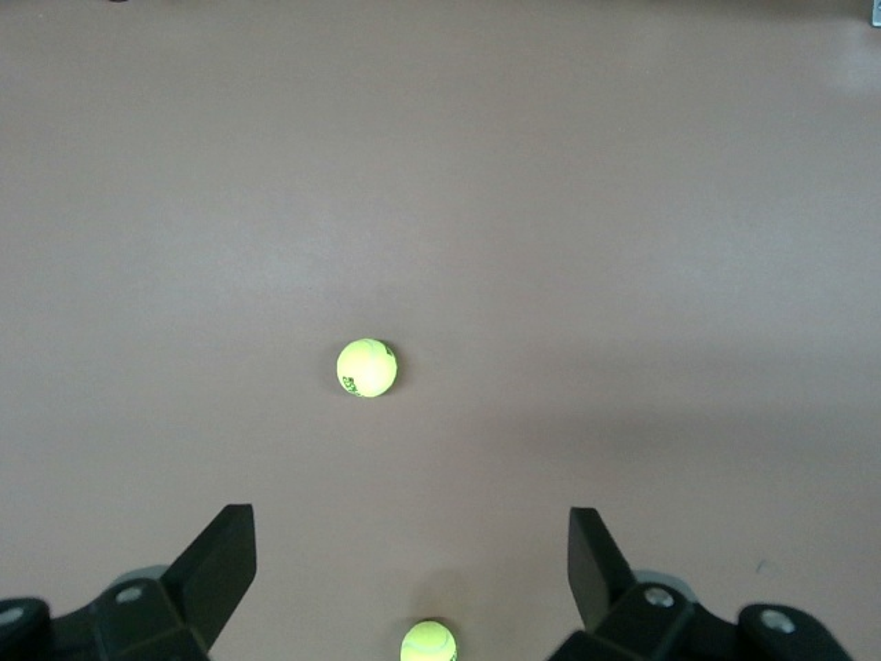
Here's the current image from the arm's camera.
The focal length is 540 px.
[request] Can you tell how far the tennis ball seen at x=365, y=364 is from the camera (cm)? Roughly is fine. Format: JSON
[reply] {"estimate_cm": 59}
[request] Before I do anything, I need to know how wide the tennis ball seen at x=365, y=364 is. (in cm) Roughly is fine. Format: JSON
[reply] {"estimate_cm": 6}
